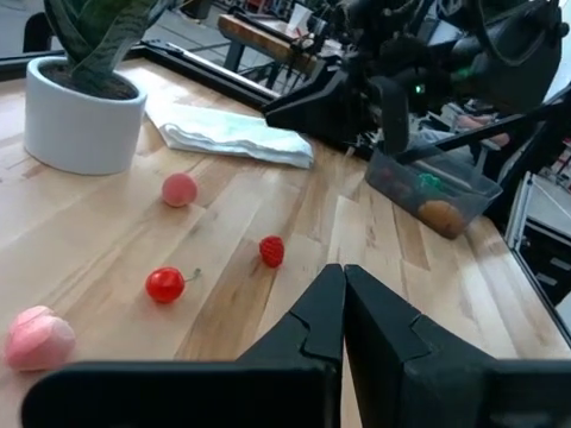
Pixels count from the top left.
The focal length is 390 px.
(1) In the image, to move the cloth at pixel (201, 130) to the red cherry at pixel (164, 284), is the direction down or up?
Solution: Down
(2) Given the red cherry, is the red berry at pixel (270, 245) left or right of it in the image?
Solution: Right
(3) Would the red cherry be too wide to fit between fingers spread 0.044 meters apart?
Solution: No
